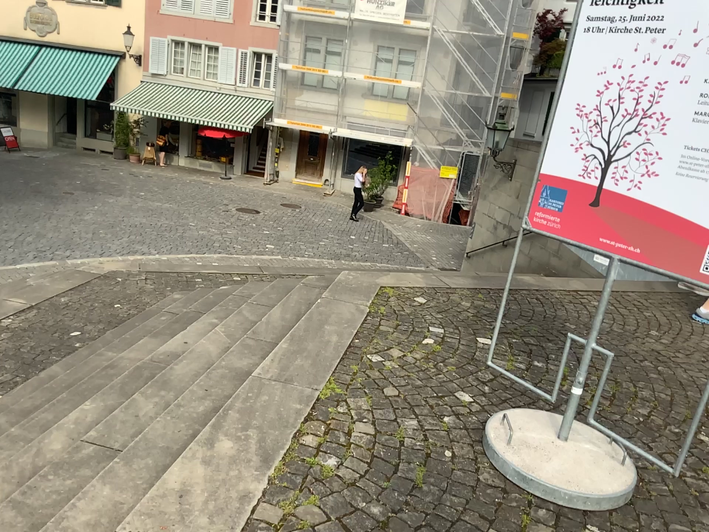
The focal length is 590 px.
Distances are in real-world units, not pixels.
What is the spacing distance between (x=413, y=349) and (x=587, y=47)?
187 centimetres

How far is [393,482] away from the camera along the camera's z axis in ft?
7.48

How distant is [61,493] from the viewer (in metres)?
2.30

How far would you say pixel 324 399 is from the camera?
277cm

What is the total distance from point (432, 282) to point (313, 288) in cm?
100

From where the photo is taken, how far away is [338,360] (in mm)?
3180

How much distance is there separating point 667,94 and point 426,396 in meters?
1.71

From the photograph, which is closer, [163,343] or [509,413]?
[509,413]

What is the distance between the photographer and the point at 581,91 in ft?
7.99

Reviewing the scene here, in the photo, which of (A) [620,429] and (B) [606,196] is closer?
(B) [606,196]

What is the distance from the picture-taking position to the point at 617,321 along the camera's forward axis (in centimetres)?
470

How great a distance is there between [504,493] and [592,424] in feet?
2.31

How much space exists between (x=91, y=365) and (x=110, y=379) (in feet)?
1.89

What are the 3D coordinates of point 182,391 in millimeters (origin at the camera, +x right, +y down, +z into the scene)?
(-895, 670, 3176)

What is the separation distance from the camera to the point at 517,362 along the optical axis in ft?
11.6

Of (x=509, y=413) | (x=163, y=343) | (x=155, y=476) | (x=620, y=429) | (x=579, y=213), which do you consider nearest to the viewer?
(x=155, y=476)

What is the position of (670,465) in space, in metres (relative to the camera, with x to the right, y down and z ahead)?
(1.52, 0.94, 2.79)

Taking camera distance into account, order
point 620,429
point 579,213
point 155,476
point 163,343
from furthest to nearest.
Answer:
point 163,343, point 620,429, point 579,213, point 155,476

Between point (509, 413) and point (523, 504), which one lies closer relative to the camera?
point (523, 504)

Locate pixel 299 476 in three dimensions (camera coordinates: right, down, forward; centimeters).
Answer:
(-18, 78, 219)

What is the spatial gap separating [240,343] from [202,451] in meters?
1.51

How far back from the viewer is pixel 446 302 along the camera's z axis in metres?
4.47

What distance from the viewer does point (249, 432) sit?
7.86 feet
